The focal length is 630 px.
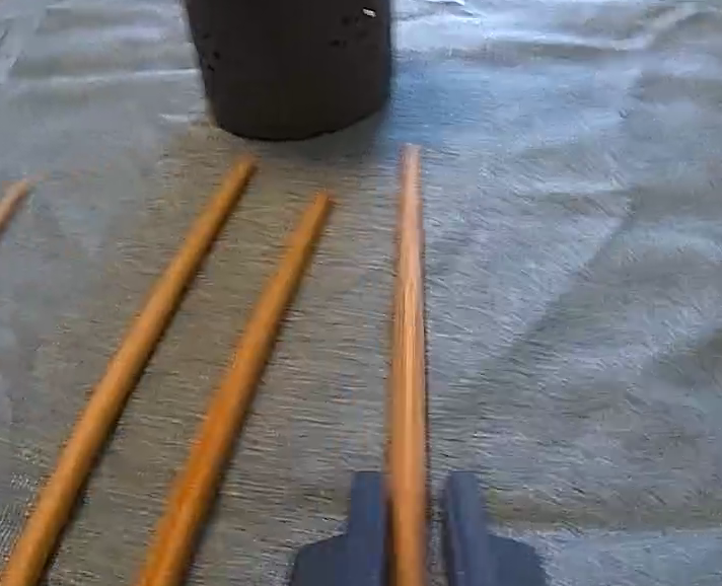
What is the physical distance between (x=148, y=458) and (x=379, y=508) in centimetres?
6.4

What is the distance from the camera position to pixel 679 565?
0.352 feet

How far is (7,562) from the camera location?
0.121 meters

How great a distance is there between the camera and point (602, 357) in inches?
5.65

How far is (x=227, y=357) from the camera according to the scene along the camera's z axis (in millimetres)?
155

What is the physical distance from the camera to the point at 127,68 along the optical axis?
0.274m

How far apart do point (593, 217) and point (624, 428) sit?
7.1cm

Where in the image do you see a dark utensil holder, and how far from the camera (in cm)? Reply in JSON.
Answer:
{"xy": [295, 15], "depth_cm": 17.9}

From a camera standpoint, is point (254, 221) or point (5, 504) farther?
point (254, 221)

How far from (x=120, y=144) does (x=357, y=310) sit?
13.2 cm

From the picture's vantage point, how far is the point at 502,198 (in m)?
0.185

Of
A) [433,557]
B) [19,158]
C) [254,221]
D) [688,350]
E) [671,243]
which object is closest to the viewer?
[433,557]

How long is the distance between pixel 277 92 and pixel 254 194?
0.117 feet

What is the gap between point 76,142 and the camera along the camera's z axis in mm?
234

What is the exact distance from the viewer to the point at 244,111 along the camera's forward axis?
0.686ft

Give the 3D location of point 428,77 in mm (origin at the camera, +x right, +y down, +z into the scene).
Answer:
(26, -86, 237)

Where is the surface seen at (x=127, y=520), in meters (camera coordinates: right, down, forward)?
(-0.054, 0.051, 0.127)

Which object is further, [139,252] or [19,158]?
[19,158]
